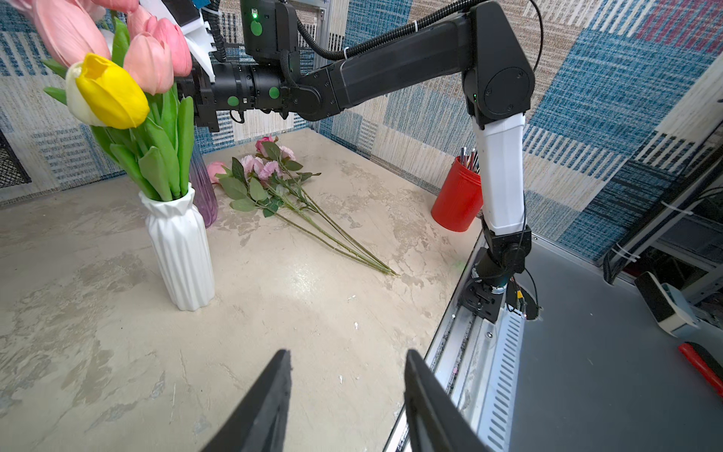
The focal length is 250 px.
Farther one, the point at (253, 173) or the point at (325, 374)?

the point at (253, 173)

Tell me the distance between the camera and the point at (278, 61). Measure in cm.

around 35.0 centimetres

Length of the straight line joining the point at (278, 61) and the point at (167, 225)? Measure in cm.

around 24.4 centimetres

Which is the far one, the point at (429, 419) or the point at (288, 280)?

the point at (288, 280)

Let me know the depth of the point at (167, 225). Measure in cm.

around 28.5 centimetres

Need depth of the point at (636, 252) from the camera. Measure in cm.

around 60.0 centimetres

